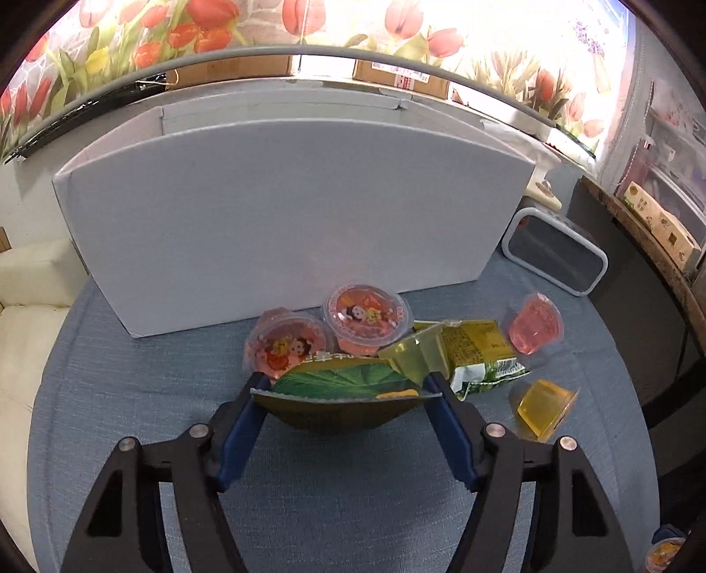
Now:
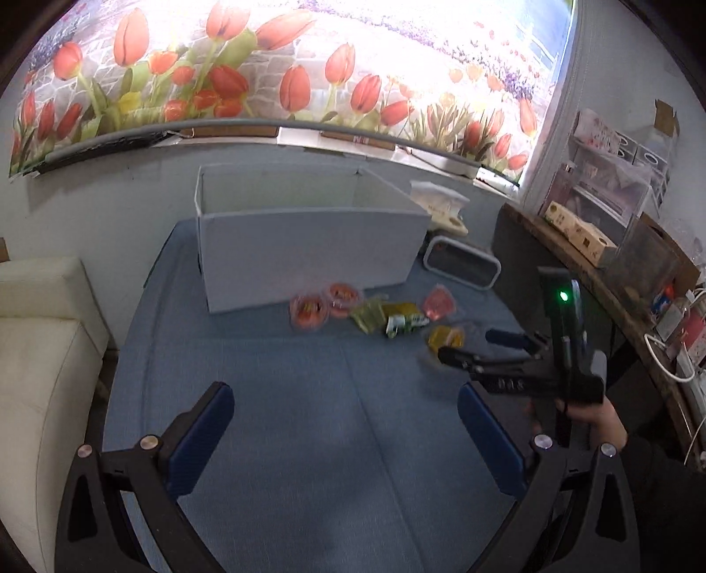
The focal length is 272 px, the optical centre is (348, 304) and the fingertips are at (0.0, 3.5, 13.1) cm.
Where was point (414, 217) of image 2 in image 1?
[504, 158]
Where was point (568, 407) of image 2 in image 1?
out of view
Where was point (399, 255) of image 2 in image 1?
[475, 231]
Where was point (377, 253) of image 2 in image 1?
[438, 225]
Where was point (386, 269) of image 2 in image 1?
[448, 255]
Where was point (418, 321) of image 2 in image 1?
[507, 370]
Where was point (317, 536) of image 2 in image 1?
out of view
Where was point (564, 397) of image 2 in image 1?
out of view
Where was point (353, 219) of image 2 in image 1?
[391, 149]
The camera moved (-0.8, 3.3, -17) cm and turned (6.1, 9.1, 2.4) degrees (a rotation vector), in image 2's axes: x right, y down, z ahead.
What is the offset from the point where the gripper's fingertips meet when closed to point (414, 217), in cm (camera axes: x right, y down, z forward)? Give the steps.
Same point in image 1: (504, 158)
Lens distortion: too large to triangulate
Depth ≈ 32.5 cm
Right of the camera ≈ 8.5 cm
Down from the camera ≈ -11.1 cm
Offset = (right, down, depth) - fingertips = (8.5, -11.1, 32.5) - (0.0, 3.5, 13.1) = (8.5, -14.6, 19.4) cm
Would closing now pinch that exact spot? no
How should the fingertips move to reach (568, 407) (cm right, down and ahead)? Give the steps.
Same point in image 1: out of view, so can't triangulate
Depth ≈ 15.3 cm
Right of the camera ≈ 17.7 cm
Down from the camera ≈ 8.2 cm
Offset = (right, down, depth) - fingertips = (17.7, 8.2, 15.3) - (0.0, 3.5, 13.1) = (17.7, 4.7, 2.2) cm
Would closing now pinch that exact spot? no
